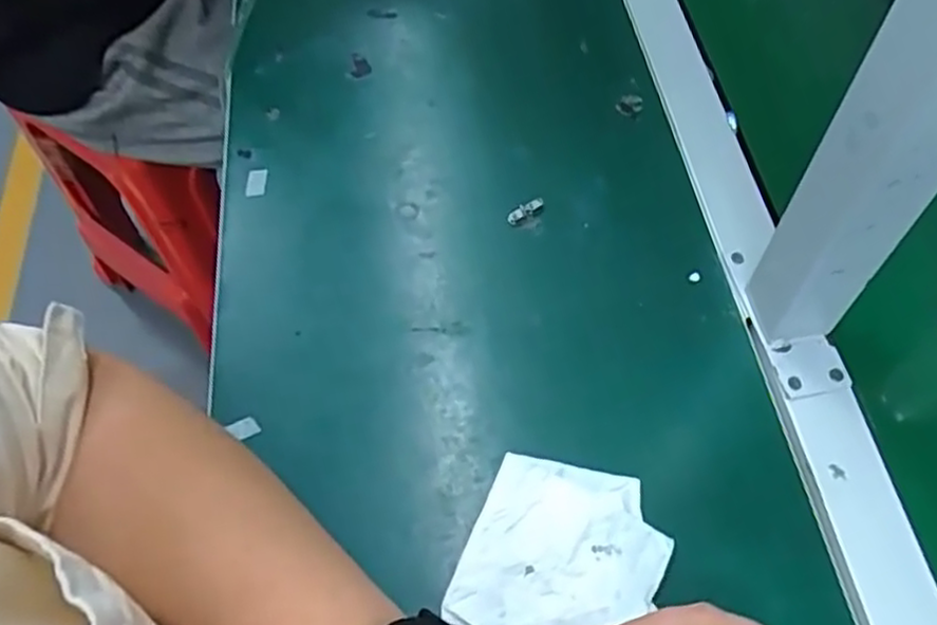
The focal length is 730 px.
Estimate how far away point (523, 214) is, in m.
0.455
